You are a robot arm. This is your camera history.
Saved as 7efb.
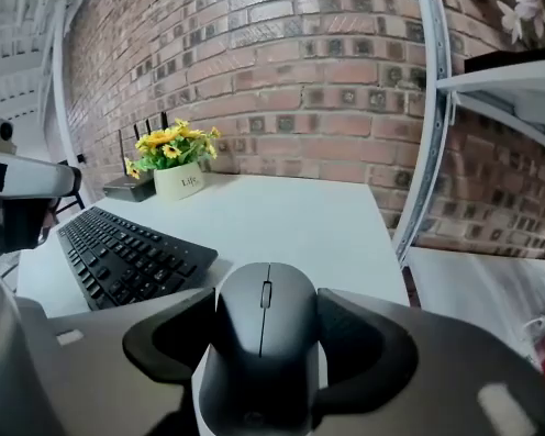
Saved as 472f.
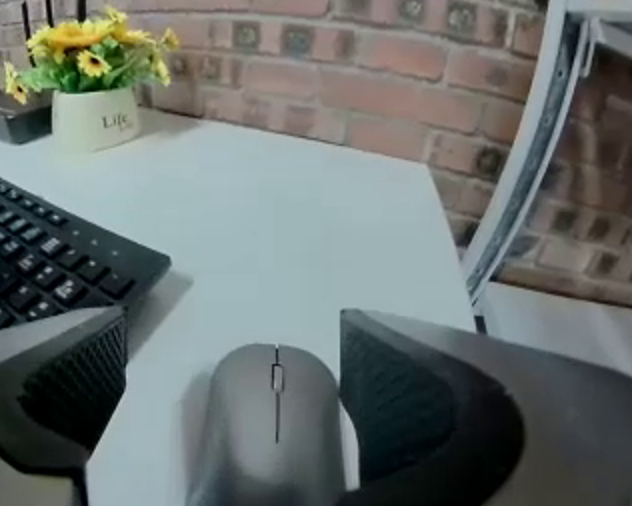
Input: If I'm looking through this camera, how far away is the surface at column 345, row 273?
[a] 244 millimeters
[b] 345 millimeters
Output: a
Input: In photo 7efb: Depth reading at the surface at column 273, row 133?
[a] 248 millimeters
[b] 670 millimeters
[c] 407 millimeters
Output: c
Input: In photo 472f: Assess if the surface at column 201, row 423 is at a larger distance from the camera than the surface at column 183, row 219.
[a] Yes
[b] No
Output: b
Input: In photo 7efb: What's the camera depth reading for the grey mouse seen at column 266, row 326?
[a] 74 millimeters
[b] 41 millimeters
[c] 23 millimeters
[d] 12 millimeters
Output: a
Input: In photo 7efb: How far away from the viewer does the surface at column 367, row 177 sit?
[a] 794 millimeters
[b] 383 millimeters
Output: b
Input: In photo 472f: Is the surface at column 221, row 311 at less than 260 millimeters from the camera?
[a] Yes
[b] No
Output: a
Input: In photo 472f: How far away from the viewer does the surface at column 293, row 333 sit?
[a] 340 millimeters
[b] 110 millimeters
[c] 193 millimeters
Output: c
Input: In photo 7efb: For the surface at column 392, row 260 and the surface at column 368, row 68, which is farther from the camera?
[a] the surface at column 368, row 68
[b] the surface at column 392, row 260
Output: a
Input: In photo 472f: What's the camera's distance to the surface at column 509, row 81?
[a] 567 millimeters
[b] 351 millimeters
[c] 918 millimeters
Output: b
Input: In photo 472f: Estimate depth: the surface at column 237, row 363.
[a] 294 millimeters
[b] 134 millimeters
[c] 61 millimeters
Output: b
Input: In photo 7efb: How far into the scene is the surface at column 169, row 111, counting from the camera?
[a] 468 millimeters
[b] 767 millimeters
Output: a
